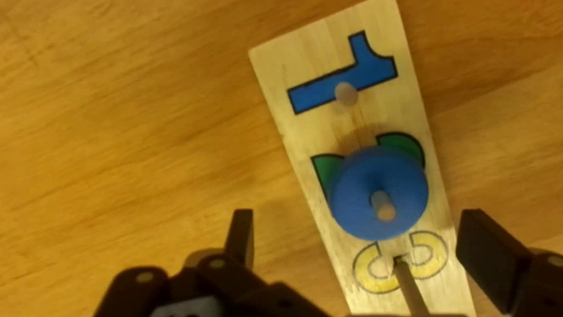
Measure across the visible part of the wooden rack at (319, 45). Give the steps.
Real span: about 5.8 cm
Edges: (302, 190), (436, 153)
Span in pixels = sqrt((436 - 302)^2 + (190 - 153)^2) = 139 px
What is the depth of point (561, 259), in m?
0.12
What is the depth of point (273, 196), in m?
0.18
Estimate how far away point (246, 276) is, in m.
0.11
